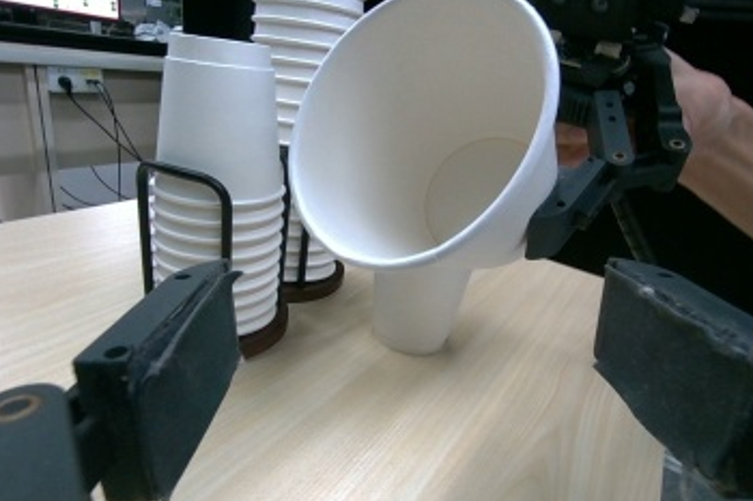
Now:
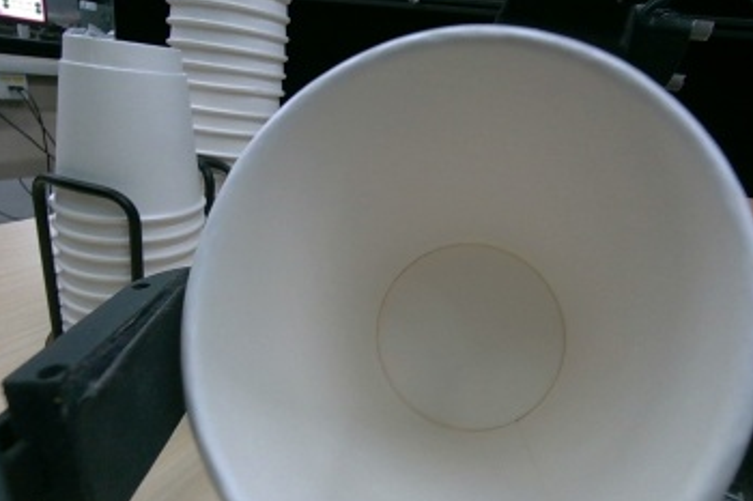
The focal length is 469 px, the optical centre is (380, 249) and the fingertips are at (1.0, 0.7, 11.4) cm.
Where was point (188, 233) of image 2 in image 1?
[271, 217]
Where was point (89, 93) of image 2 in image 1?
[190, 87]
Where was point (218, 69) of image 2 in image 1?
[299, 64]
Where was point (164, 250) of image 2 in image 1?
[250, 233]
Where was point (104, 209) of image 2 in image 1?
[200, 193]
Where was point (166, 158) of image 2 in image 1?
[254, 147]
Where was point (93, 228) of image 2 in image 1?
[189, 211]
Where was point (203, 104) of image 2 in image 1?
[285, 97]
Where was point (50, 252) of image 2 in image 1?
[148, 232]
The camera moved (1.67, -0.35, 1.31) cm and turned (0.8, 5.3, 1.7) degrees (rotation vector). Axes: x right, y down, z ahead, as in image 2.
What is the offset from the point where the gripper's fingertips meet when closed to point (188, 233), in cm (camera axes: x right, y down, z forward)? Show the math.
In image 1: (271, 217)
Lens distortion: small
Without the rotation = (271, 217) rotated by (-0.8, -5.3, -1.7) degrees = (223, 227)
Shift in x = 223 - 188 = 35 px
Pixels from centre = 223 - 380 = -157 px
Depth = (focal length × move right - pixels from centre × move ahead) / shift = (469 × 1.67 - (-157) × 1.31) / 35 = (783.23 - (-205.67)) / 35 = 988.9 / 35 = 28.3 cm
Right of the camera = (x - centre x) × depth / focal length = (188 - 380) × 28.3 / 469 = -11.6 cm
Down from the camera = (y - centre y) × depth / focal length = (233 - 249) × 28.3 / 469 = -1.0 cm
Offset = (right, down, depth) - fingertips = (-11.6, -1.0, 28.3) - (1.0, 0.7, 11.4) = (-12.6, -1.7, 16.9) cm
Between the fingers? no
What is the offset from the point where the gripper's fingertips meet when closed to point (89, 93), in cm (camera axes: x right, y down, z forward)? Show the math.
In image 1: (190, 87)
Lens distortion: small
Without the rotation = (190, 87) rotated by (-0.8, -5.3, -1.7) degrees = (134, 94)
Shift in x = 134 - 89 = 45 px
Pixels from centre = 134 - 380 = -246 px
Depth = (focal length × move right - pixels from centre × move ahead) / shift = (469 × 1.67 - (-246) × 1.31) / 45 = (783.23 - (-322.26)) / 45 = 1105.49 / 45 = 24.6 cm
Right of the camera ≈ -15.4 cm
Down from the camera ≈ -8.3 cm
Offset = (right, down, depth) - fingertips = (-15.4, -8.3, 24.6) - (1.0, 0.7, 11.4) = (-16.4, -9.0, 13.2) cm
Between the fingers? no
